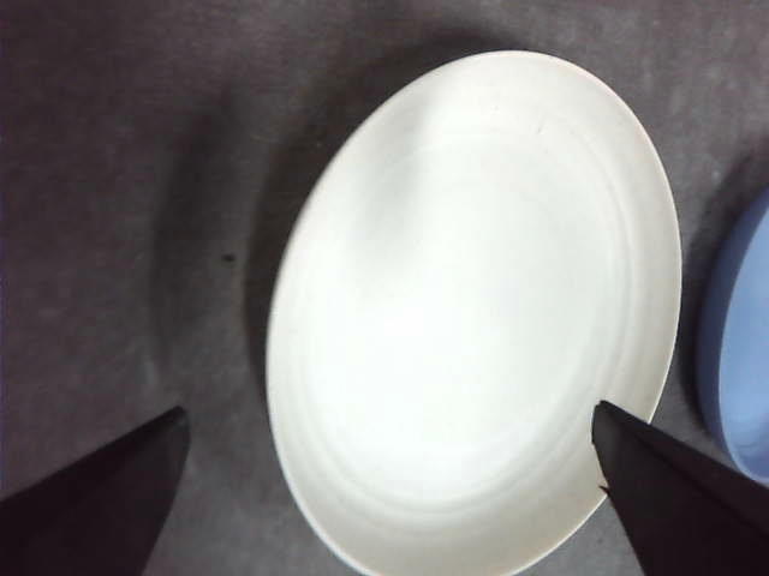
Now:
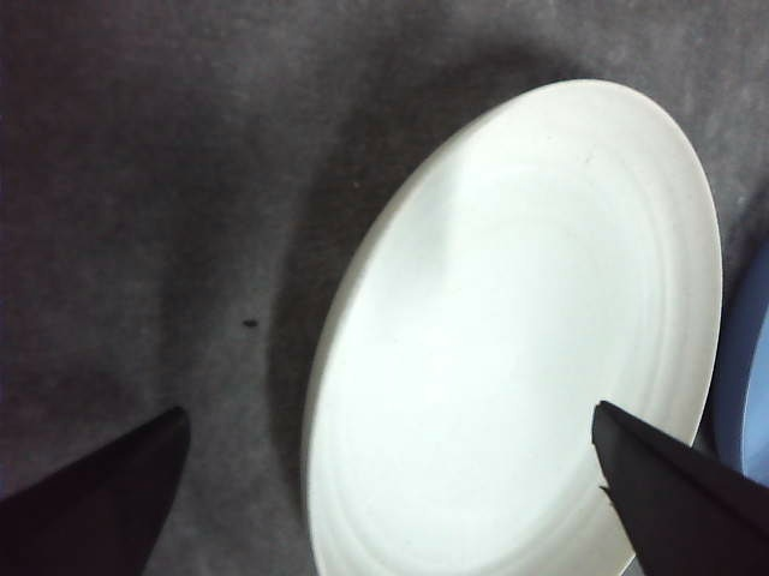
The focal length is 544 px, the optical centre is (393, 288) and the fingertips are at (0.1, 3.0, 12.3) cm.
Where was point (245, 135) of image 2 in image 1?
[220, 101]
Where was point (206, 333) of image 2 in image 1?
[190, 263]
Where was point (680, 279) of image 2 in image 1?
[642, 242]
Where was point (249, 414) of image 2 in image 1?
[229, 335]
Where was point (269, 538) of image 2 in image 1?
[249, 447]
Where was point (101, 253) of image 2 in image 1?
[104, 193]
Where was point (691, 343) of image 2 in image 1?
[656, 305]
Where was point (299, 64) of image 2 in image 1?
[265, 44]
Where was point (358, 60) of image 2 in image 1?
[317, 42]
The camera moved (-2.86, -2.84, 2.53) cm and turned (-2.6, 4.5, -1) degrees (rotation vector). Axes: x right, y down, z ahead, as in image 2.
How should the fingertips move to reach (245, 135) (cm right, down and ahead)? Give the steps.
In image 1: (220, 101)
Lens distortion: small
Without the rotation = (220, 101) rotated by (2.6, -4.5, 1) degrees = (172, 63)
Parallax in x = 172 - 245 = -73 px
Pixels from centre = 172 - 393 = -221 px
Depth = (focal length * move right - pixels from centre * move ahead) / parallax = (544 * (-2.86) - (-221) * 2.53) / (-73) = (-1555.84 - (-559.13)) / (-73) = -996.71 / (-73) = 13.7 cm
Right of the camera = (x - centre x) * depth / focal length = (245 - 393) * 13.7 / 544 = -3.7 cm
Down from the camera = (y - centre y) * depth / focal length = (135 - 288) * 13.7 / 544 = -3.9 cm
Offset = (right, down, depth) - fingertips = (-3.7, -3.9, 13.7) - (0.1, 3.0, 12.3) = (-3.8, -6.9, 1.4) cm
Would closing now pinch that exact spot? no
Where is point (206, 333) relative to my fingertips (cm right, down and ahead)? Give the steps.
In image 1: (190, 263)
Lens distortion: small
Without the rotation = (190, 263) rotated by (2.6, -4.5, 1) degrees = (140, 233)
Parallax in y = 233 - 333 = -100 px
Pixels from centre = 233 - 288 = -55 px
Depth = (focal length * move down - pixels from centre * move ahead) / parallax = (544 * (-2.84) - (-55) * 2.53) / (-100) = (-1544.96 - (-139.15)) / (-100) = -1405.81 / (-100) = 14.1 cm
Right of the camera = (x - centre x) * depth / focal length = (206 - 393) * 14.1 / 544 = -4.8 cm
Down from the camera = (y - centre y) * depth / focal length = (333 - 288) * 14.1 / 544 = 1.2 cm
Offset = (right, down, depth) - fingertips = (-4.8, 1.2, 14.1) - (0.1, 3.0, 12.3) = (-4.9, -1.8, 1.8) cm
Would closing now pinch that exact spot? no
